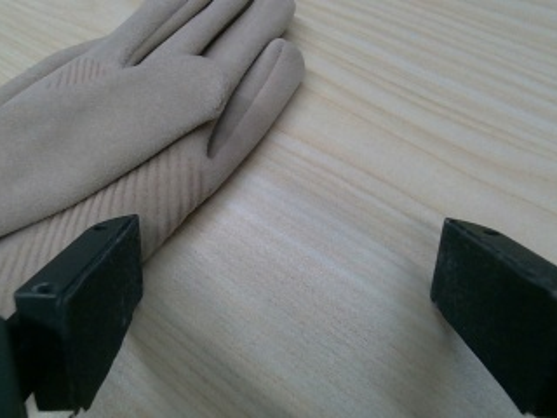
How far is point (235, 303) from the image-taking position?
0.10 m

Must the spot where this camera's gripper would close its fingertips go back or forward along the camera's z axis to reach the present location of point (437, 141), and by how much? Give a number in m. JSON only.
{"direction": "forward", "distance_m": 0.022}

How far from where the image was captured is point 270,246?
114mm

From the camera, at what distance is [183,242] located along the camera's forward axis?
0.11m

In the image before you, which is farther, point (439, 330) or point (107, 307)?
point (439, 330)

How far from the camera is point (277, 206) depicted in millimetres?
120

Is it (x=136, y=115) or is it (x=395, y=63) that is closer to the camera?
(x=136, y=115)

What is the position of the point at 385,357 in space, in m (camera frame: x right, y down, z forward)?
(0.028, 0.039, 0.100)

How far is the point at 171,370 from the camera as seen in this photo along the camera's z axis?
0.315 feet

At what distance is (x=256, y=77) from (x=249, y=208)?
4.9cm

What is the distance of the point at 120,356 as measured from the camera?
3.81 inches

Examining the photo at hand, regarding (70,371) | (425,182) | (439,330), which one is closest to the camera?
(70,371)

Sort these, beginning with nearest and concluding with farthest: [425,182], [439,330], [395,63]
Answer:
[439,330] → [425,182] → [395,63]

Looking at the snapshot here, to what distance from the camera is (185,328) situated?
0.10 m

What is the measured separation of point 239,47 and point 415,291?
0.333ft

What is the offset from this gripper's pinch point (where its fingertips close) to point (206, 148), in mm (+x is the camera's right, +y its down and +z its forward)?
(-24, -26, 8)

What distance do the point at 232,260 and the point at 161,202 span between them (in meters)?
0.03

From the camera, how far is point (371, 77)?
14.8 cm

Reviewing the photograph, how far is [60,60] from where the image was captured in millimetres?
135

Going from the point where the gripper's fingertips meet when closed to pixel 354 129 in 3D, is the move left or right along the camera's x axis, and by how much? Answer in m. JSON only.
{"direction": "right", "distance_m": 0.026}

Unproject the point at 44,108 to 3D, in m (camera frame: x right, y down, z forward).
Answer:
(-0.075, -0.032, 0.115)

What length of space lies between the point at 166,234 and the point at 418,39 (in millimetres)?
129

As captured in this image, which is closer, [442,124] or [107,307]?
[107,307]

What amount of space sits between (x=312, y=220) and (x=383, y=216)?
2.2 cm

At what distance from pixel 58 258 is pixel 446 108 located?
5.29 inches

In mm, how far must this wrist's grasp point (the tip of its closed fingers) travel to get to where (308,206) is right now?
14

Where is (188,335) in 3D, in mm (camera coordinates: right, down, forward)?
(-24, 34, 100)
